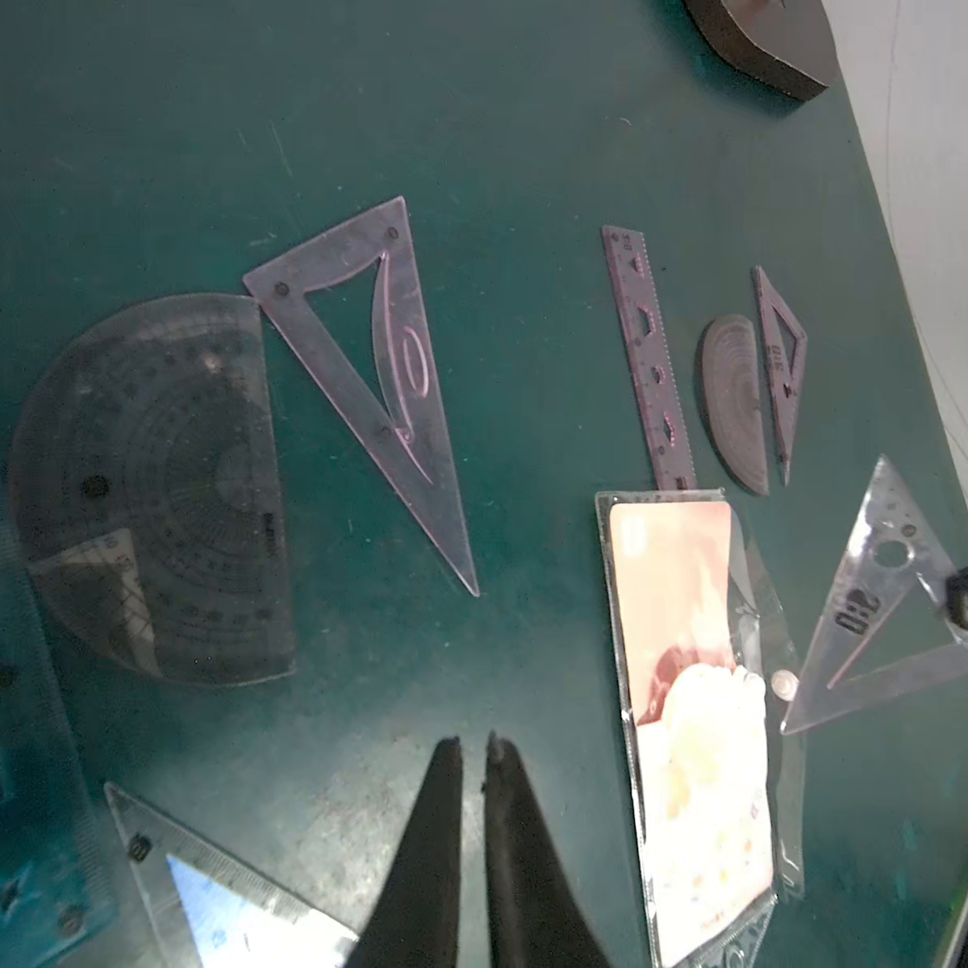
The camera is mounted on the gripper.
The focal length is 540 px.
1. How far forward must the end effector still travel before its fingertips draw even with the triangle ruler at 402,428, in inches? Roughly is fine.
4in.
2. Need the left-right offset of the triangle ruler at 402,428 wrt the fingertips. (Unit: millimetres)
Left 25mm.
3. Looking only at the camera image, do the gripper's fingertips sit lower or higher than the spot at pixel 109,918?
Higher.
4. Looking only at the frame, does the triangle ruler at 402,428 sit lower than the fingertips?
No.
